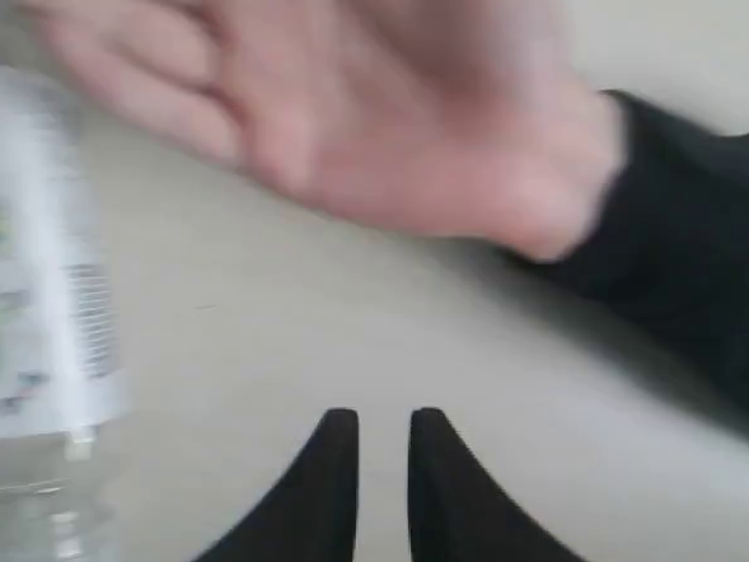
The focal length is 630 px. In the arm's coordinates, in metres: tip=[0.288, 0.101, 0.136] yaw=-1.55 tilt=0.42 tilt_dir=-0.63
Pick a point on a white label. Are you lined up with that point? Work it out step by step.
White label: at (34, 331)
Going straight down, the gripper lands at: (283, 345)
Offset right in the image ~ -0.096 m
Offset up in the image ~ 0.007 m
Image right, in the arm's axes = (cos(yaw), sin(yaw)) = (cos(-1.55), sin(-1.55)) = (0.021, -1.000)
Image up, in the arm's axes = (-sin(yaw), cos(yaw)) = (1.000, 0.021)
Move = offset right * image right + offset up * image up = -0.096 * (0.021, -1.000) + 0.007 * (1.000, 0.021) = (0.005, 0.096) m
Target = tip + move = (0.288, 0.101) + (0.005, 0.096) = (0.293, 0.197) m
Distance to move = sqrt(0.005**2 + 0.096**2) = 0.096 m
Lined up (within 0.02 m)? 0.096 >= 0.02, so no
